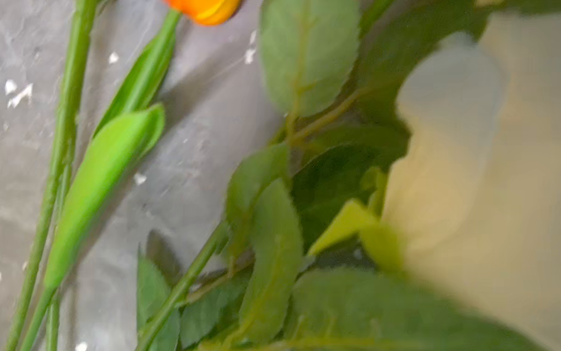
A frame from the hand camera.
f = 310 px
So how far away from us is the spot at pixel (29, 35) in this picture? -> Around 0.173 m.
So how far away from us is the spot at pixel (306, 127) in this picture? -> Around 0.116 m.
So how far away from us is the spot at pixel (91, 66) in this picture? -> Around 0.159 m.
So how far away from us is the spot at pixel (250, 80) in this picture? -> Around 0.133 m.
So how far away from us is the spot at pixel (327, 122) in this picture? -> Around 0.117 m.
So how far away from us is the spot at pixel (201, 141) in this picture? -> Around 0.140 m.
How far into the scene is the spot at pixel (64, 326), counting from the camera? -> 0.164 m.
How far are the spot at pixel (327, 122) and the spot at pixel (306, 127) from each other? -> 0.008 m
